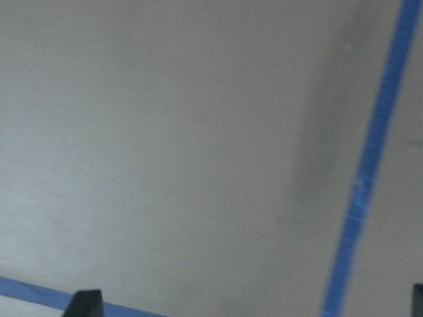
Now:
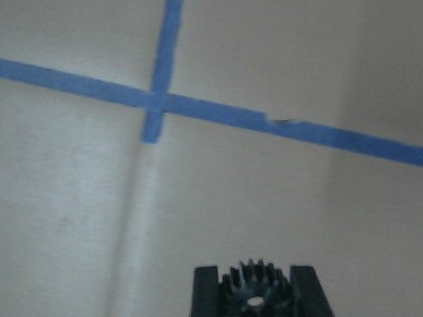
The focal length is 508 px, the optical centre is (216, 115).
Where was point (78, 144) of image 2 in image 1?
out of view
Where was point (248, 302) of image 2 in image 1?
on the gripper
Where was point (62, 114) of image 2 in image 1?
out of view
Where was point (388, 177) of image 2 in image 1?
out of view
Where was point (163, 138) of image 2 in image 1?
out of view
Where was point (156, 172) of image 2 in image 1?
out of view
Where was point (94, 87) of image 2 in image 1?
out of view
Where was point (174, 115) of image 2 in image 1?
out of view
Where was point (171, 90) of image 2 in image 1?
out of view
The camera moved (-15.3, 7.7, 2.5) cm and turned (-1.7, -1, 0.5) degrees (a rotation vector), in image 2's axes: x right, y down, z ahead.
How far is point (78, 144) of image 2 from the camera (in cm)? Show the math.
Same point in image 1: out of view, so can't triangulate
Depth by eye ≈ 26.3 cm
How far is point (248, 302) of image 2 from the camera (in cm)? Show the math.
Same point in image 1: it moves with the camera, so can't triangulate
Depth by eye ≈ 13.7 cm
